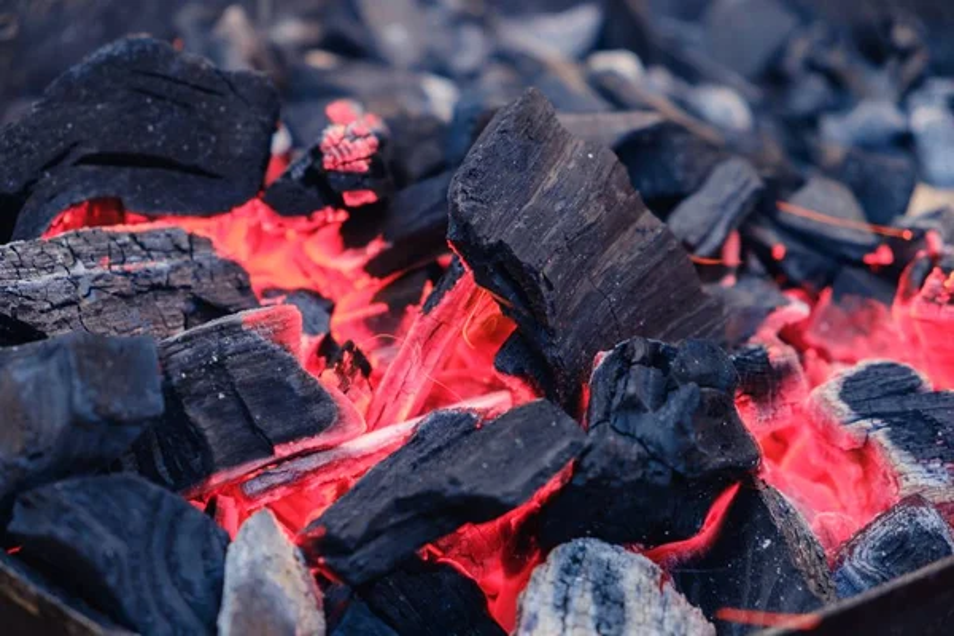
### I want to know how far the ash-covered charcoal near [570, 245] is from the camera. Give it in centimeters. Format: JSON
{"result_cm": 38.0}

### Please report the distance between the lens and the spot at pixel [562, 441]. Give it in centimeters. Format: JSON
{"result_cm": 34.1}

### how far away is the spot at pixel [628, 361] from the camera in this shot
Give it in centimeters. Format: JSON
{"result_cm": 36.2}

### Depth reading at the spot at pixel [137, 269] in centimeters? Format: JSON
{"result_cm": 39.1}

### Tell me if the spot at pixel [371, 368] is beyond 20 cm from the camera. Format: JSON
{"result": true}

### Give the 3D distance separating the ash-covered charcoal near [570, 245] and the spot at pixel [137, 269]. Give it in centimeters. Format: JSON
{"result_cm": 12.2}

